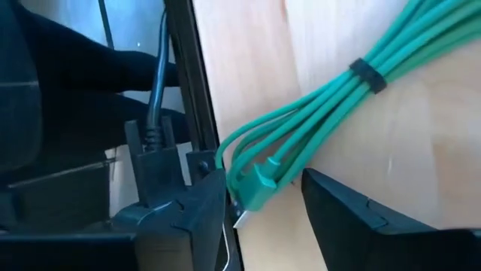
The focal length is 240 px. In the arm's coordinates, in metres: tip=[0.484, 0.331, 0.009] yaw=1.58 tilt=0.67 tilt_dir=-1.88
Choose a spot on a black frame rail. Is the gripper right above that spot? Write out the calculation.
Black frame rail: at (188, 89)
Where the gripper would land: (268, 176)
Error right in the picture ≈ -0.046 m
Error up in the picture ≈ 0.038 m
Picture right, in the arm's axes = (cos(yaw), sin(yaw)) = (cos(1.58), sin(1.58)) = (-0.009, 1.000)
Picture up, in the arm's axes = (-sin(yaw), cos(yaw)) = (-1.000, -0.009)
Move = error right × picture right + error up × picture up = -0.046 × (-0.009, 1.000) + 0.038 × (-1.000, -0.009) = (-0.038, -0.046) m
Target = tip + move = (0.484, 0.331) + (-0.038, -0.046) = (0.446, 0.285) m
Distance to move = √((-0.038)² + (-0.046)²) = 0.060 m
Lined up (within 0.02 m)? 0.060 ≥ 0.02, so no
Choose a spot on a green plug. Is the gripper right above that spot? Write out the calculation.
Green plug: at (248, 197)
Where the gripper would land: (268, 176)
Error right in the picture ≈ -0.003 m
Error up in the picture ≈ -0.007 m
Picture right, in the arm's axes = (cos(yaw), sin(yaw)) = (cos(1.58), sin(1.58)) = (-0.009, 1.000)
Picture up, in the arm's axes = (-sin(yaw), cos(yaw)) = (-1.000, -0.009)
Move = error right × picture right + error up × picture up = -0.003 × (-0.009, 1.000) + (-0.007) × (-1.000, -0.009) = (0.007, -0.003) m
Target = tip + move = (0.484, 0.331) + (0.007, -0.003) = (0.491, 0.328) m
Distance to move = √(0.007² + (-0.003)²) = 0.008 m
Lined up (within 0.02 m)? 0.008 < 0.02, so yes
